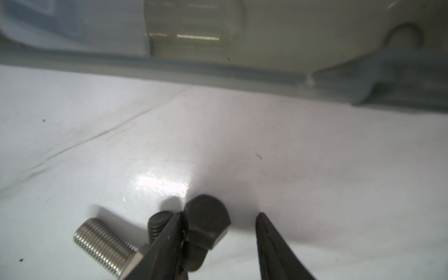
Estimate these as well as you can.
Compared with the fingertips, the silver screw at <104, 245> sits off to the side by 7.2 centimeters to the left.
